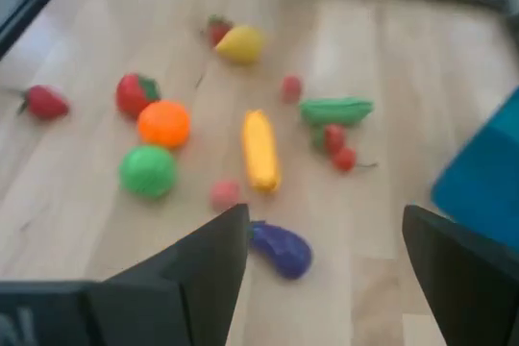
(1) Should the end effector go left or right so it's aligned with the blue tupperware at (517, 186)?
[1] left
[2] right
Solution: 2
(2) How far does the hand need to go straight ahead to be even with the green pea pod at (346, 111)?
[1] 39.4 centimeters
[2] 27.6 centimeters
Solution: 2
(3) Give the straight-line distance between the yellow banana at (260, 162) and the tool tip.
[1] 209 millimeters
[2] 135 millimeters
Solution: 1
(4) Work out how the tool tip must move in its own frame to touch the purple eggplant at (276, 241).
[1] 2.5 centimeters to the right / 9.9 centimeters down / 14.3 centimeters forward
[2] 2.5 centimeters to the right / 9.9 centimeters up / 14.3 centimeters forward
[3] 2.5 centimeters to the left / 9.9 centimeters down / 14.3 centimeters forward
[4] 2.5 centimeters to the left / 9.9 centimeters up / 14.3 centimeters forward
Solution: 3
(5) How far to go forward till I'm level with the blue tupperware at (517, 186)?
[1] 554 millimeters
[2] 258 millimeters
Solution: 2
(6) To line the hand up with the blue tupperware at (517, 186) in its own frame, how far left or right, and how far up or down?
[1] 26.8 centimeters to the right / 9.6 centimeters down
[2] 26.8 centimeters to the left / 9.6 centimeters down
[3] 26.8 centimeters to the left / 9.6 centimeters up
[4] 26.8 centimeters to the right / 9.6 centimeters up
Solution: 1
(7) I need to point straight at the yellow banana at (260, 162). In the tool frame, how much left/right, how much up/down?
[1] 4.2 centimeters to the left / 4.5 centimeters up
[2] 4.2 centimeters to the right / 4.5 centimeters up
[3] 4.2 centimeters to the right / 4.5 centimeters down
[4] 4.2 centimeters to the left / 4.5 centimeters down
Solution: 4
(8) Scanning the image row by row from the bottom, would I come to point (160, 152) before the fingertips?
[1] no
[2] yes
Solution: 1
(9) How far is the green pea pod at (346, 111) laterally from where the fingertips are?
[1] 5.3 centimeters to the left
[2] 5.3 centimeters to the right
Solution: 2
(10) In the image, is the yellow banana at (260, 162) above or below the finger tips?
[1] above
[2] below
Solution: 1
